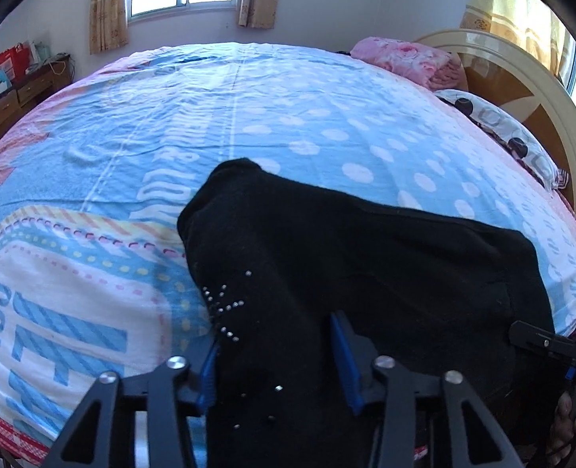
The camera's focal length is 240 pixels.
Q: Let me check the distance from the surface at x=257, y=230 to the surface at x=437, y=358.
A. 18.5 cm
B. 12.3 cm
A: B.
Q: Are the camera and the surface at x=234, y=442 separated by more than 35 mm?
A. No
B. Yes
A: B.
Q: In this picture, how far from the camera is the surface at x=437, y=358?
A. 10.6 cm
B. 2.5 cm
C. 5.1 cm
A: A.
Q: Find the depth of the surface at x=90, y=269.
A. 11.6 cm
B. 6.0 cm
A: A.
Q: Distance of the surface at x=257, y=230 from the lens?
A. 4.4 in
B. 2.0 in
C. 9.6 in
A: A.
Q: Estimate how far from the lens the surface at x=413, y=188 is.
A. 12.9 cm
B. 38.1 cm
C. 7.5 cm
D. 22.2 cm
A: D.
